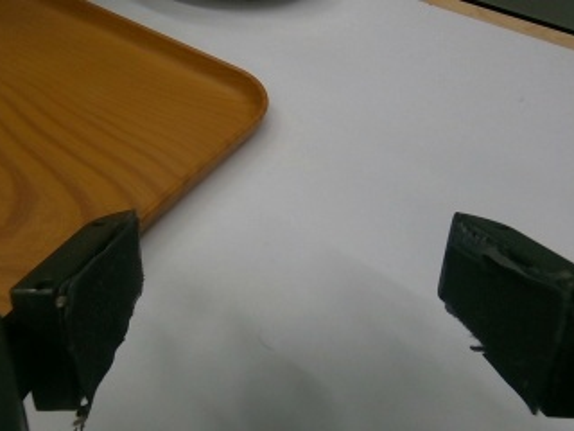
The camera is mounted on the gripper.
From the look of it, the spot at pixel column 372, row 203 is 0.188 metres from the camera.
The spot at pixel column 300, row 410 is at a depth of 0.123 metres.
The direct distance between the spot at pixel column 515, row 340 and the spot at pixel column 300, row 410 works out to 0.071 metres.
The depth of the spot at pixel column 411, row 36 is 0.312 metres.
